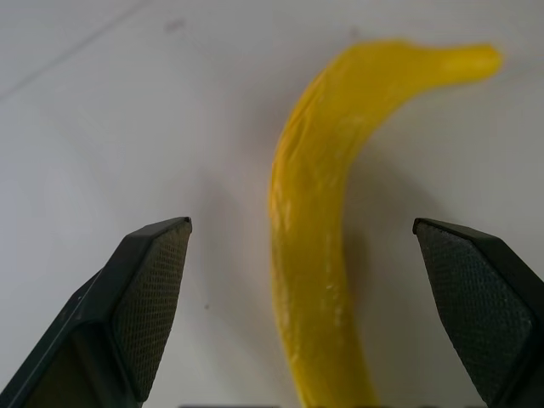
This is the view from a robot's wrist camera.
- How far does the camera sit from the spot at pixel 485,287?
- 0.068m
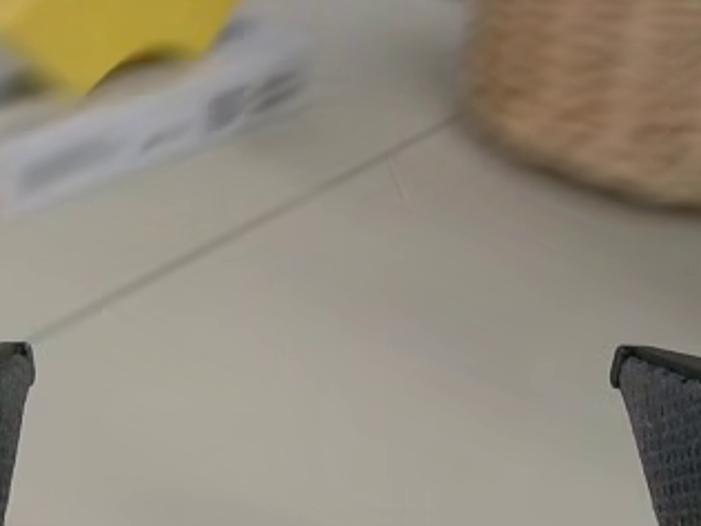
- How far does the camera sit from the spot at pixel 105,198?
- 0.389m
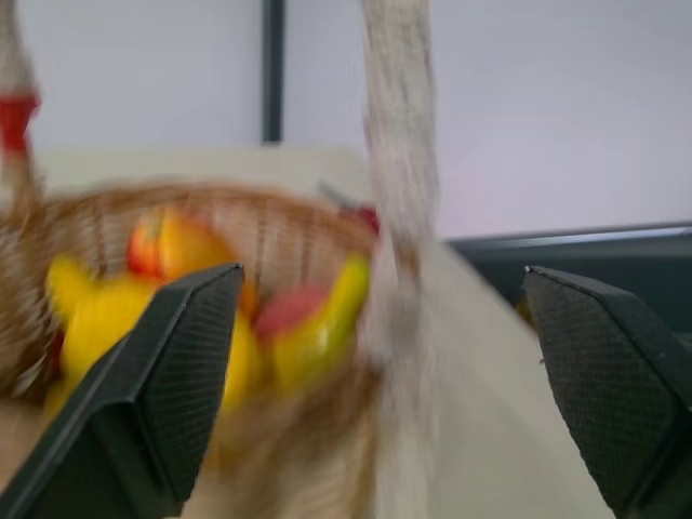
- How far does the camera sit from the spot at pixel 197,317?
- 0.073m
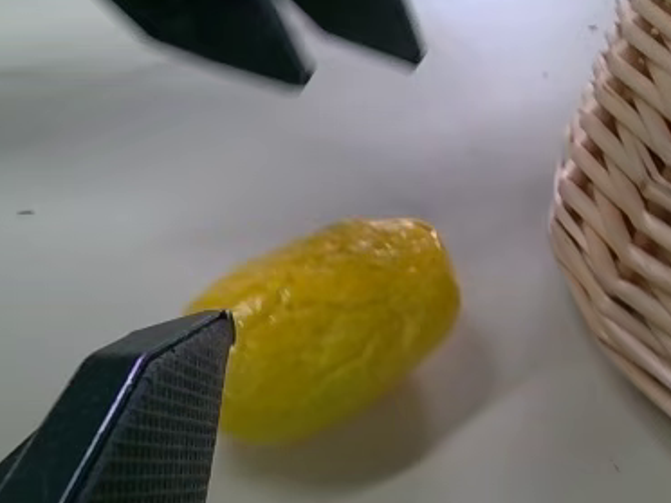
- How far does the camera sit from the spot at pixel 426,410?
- 0.177m
